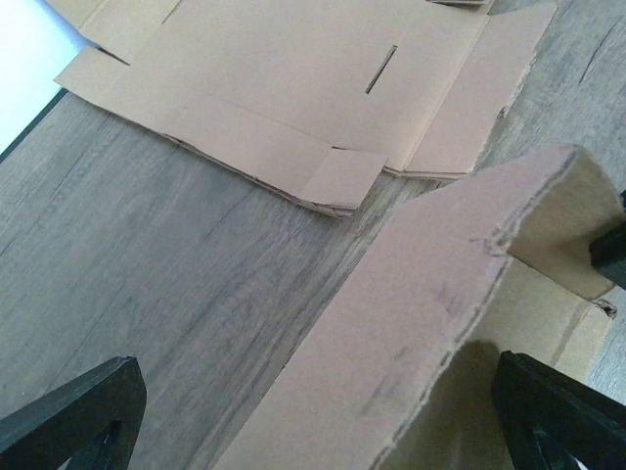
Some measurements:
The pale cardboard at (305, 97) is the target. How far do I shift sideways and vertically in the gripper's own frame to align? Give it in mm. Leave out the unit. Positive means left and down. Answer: (11, -41)
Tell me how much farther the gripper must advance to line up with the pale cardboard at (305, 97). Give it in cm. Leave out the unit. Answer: 30.7
